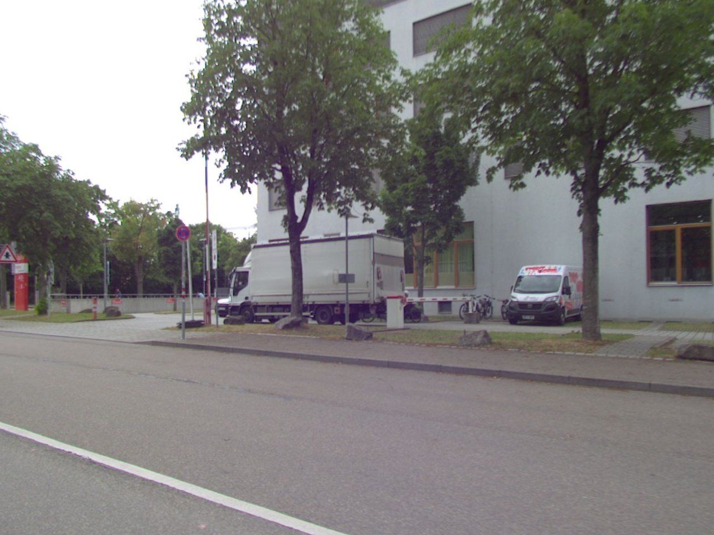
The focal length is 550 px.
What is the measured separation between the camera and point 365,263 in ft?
69.2

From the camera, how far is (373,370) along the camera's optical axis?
9.80 meters

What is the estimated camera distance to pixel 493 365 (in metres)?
9.47

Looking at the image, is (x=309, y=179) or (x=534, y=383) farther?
(x=309, y=179)

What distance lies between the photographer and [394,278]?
22.1 metres

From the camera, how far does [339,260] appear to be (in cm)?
2167

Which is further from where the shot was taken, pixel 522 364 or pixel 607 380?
pixel 522 364

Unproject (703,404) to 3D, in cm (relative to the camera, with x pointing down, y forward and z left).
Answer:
(158, 699, -408)

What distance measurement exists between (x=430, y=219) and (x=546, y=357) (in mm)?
15949

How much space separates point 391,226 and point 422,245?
4.18 meters

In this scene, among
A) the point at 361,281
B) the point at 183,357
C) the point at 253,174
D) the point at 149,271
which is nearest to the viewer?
the point at 183,357

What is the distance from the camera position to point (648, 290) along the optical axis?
83.1 feet

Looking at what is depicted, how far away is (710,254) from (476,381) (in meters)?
20.3

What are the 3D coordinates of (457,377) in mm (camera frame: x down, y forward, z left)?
(1715, 9013, -1592)

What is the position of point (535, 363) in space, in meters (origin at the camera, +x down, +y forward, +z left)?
(1.57, 9.58, -2.96)

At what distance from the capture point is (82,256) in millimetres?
47402

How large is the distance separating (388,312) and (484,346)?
1078cm

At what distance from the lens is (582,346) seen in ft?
37.6

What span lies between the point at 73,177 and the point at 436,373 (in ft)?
75.3

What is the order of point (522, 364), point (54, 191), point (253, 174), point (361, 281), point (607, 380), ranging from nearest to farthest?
point (607, 380) → point (522, 364) → point (253, 174) → point (361, 281) → point (54, 191)

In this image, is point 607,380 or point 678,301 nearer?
point 607,380

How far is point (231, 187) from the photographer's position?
51.3 feet

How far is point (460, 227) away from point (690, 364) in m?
17.1
